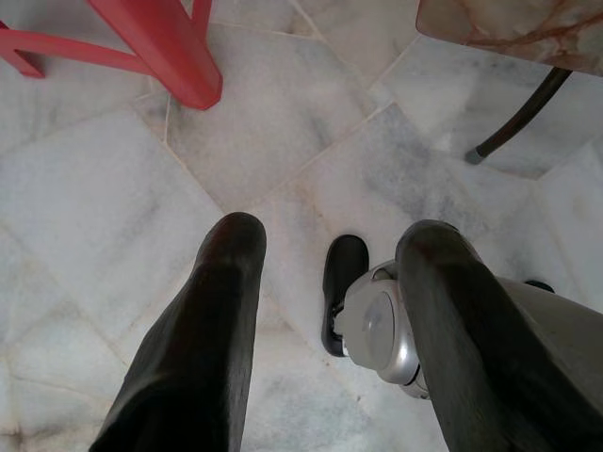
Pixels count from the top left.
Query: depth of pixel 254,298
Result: 9 centimeters
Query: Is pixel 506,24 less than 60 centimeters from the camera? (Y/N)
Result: Y
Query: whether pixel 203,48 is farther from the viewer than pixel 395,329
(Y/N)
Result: Y
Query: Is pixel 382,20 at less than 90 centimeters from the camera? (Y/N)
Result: Y
